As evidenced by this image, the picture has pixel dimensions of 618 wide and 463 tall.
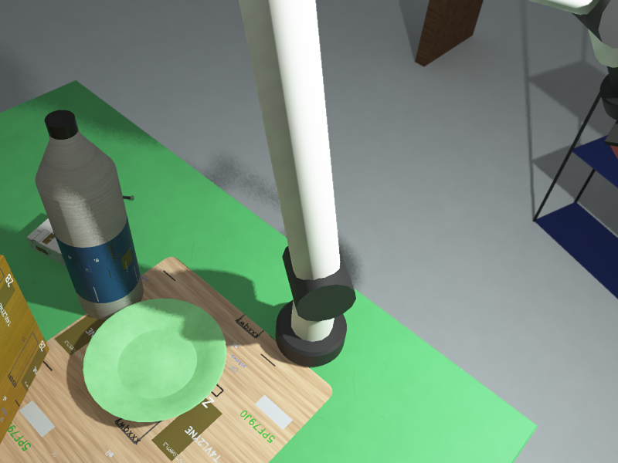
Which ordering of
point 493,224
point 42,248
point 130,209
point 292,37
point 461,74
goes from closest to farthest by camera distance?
1. point 292,37
2. point 42,248
3. point 130,209
4. point 493,224
5. point 461,74

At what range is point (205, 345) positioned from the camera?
2.590 ft

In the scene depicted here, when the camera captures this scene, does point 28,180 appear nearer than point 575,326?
Yes

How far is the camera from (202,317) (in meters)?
0.808

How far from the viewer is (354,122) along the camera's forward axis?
2195 mm

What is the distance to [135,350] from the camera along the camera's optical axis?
2.571 feet

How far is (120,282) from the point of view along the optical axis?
77.2 centimetres

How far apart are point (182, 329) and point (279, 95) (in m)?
0.437

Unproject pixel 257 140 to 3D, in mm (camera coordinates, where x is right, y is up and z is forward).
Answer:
(-181, 320, 2084)

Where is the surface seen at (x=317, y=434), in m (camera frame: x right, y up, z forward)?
(0.010, -0.251, 0.730)

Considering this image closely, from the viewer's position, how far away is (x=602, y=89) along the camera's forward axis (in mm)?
627

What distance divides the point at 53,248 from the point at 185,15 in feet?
6.668

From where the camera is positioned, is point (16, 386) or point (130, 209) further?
point (130, 209)

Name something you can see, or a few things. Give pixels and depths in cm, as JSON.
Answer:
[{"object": "bottle", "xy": [88, 218], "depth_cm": 66.9}, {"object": "plate", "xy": [154, 359], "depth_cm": 77.7}]

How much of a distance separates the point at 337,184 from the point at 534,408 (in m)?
0.902

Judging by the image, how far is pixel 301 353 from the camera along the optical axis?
76.7 cm

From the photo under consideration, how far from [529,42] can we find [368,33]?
739 millimetres

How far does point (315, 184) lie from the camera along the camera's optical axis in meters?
0.559
